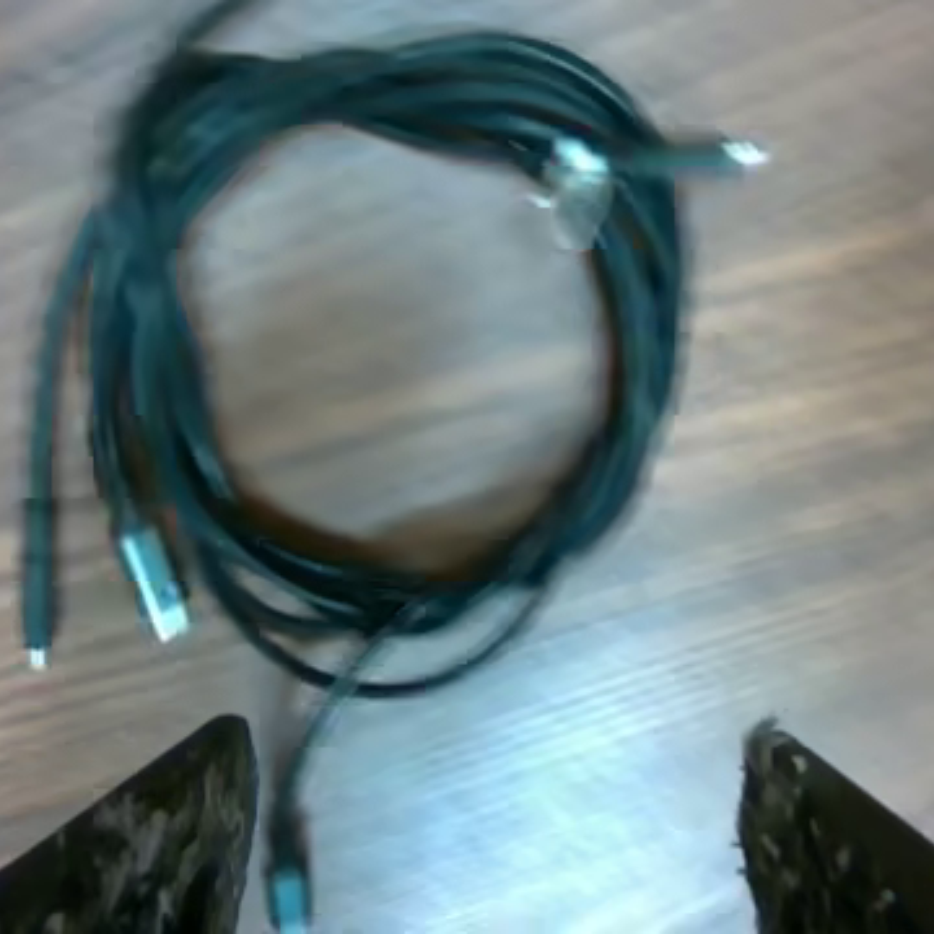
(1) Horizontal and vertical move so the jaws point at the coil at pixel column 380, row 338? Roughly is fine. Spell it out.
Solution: Left three centimetres, up one centimetre
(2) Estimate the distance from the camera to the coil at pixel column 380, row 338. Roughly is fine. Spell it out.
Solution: Twenty centimetres
